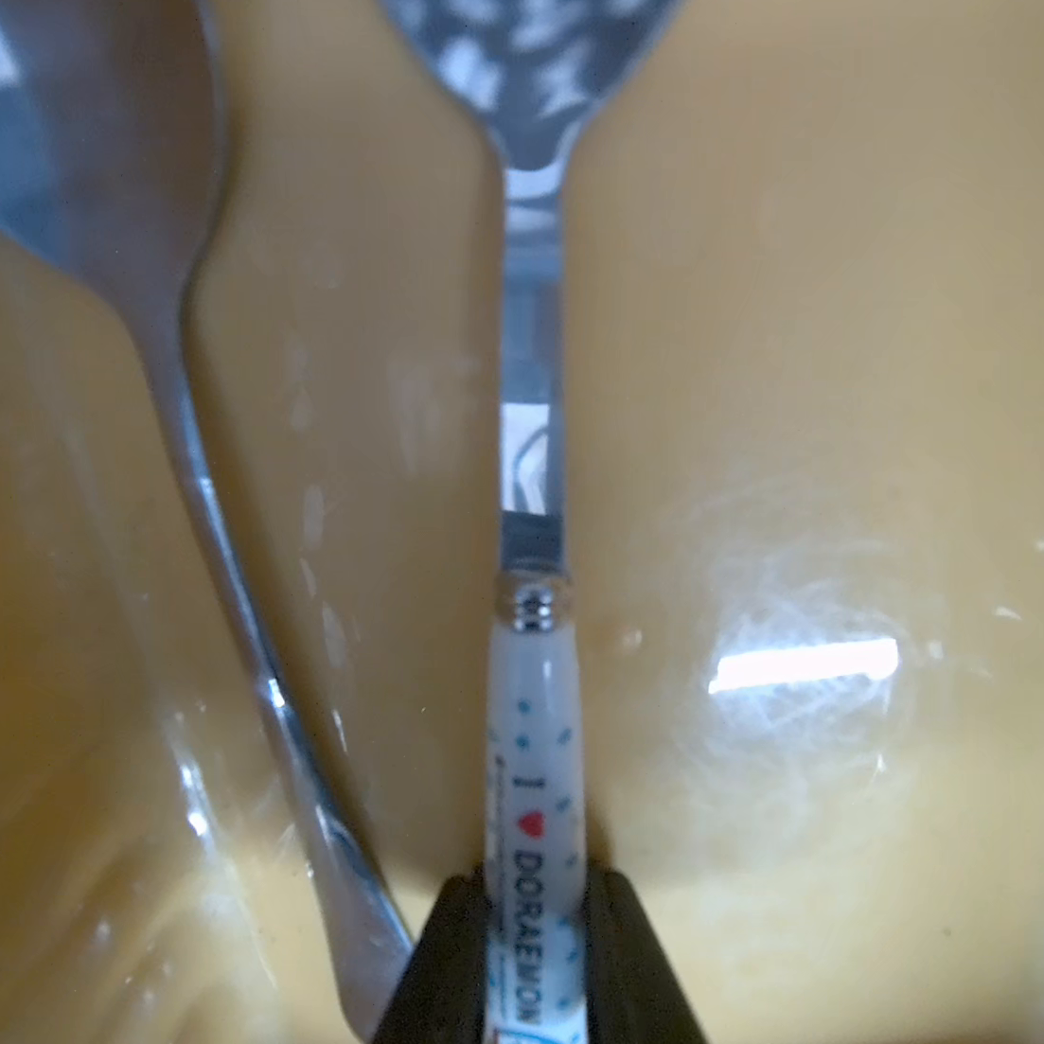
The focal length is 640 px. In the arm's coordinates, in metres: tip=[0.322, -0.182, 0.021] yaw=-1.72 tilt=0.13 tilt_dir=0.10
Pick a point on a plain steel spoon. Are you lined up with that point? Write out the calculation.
Plain steel spoon: at (50, 91)
Going straight down, the gripper lands at: (524, 899)
Gap right in the image ≈ -0.043 m
Gap up in the image ≈ 0.096 m
Image right, in the arm's axes = (cos(yaw), sin(yaw)) = (cos(-1.72), sin(-1.72)) = (-0.149, -0.989)
Image up, in the arm's axes = (-sin(yaw), cos(yaw)) = (0.989, -0.149)
Move = gap right × image right + gap up × image up = -0.043 × (-0.149, -0.989) + 0.096 × (0.989, -0.149) = (0.101, 0.028) m
Target = tip + move = (0.322, -0.182) + (0.101, 0.028) = (0.423, -0.154) m
Length of the move = √(0.101² + 0.028²) = 0.105 m
Lined up (within 0.02 m)? 0.105 ≥ 0.02, so no
